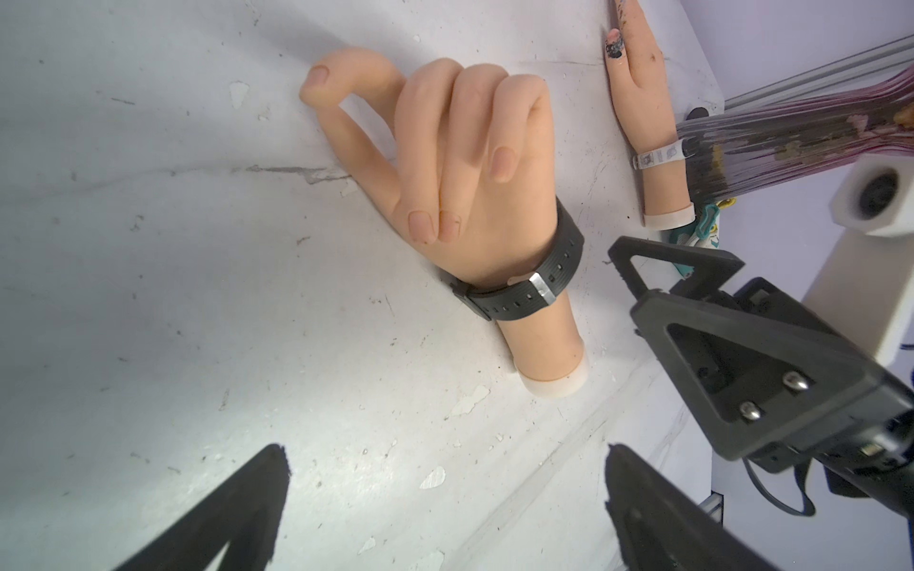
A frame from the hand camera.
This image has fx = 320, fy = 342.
- The black-strapped watch, left or right of the fingertips, and how much? [cm]
- 3.4 cm to the right.
- How much reach is still needed along the approach axis to get level with the black-strapped watch? [cm]
- Approx. 8.8 cm.
